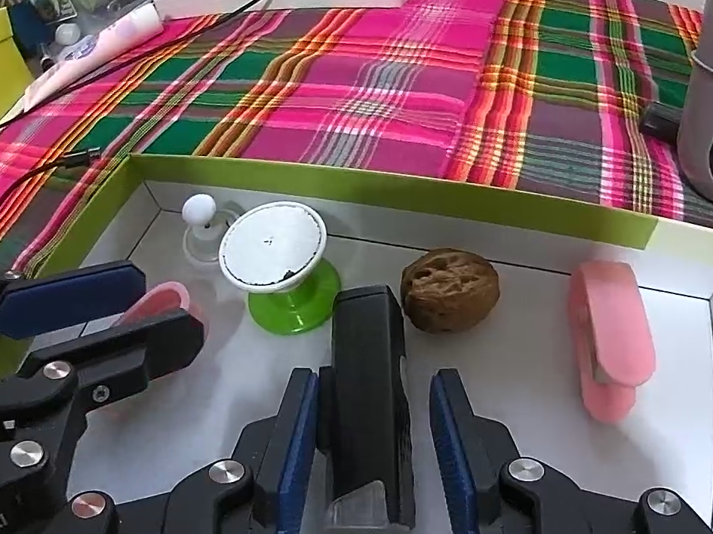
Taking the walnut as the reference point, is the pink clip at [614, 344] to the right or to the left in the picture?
Right

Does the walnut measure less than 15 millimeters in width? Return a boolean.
False

